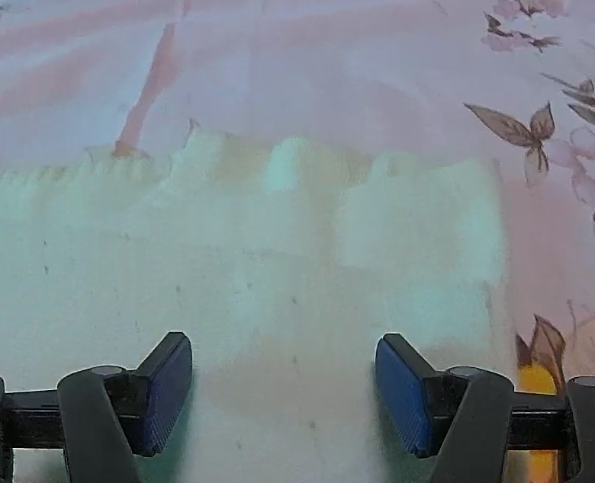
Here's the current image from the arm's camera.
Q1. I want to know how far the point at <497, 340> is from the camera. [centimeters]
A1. Maybe 18.1 cm.

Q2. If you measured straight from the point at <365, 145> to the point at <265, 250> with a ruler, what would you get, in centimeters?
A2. Straight line: 8.3 cm.

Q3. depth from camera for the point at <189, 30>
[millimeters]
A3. Around 338 mm.

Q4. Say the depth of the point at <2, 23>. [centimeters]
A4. The depth is 36.8 cm.

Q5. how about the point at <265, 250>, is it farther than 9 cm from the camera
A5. Yes

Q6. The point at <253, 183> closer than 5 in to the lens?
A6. No

